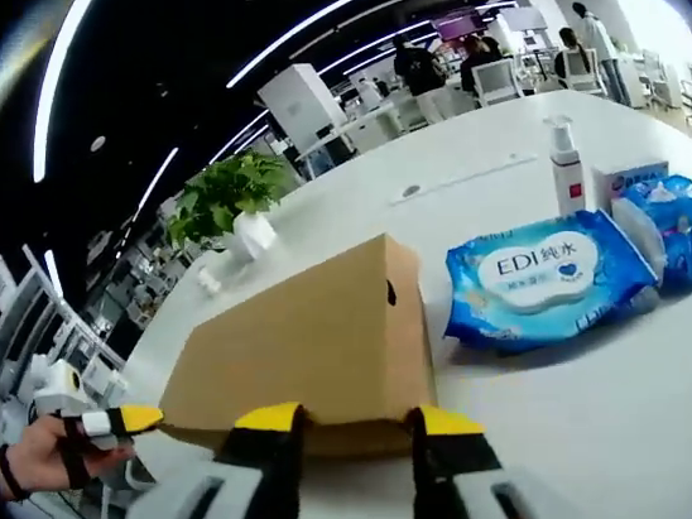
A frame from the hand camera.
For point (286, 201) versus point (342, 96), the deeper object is point (342, 96).
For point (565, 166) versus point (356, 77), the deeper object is point (356, 77).
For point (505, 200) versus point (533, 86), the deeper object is point (533, 86).
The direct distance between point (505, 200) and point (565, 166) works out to 14.2 cm.
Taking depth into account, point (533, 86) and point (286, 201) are 351.0 cm apart.
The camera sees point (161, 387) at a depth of 48.3 cm.
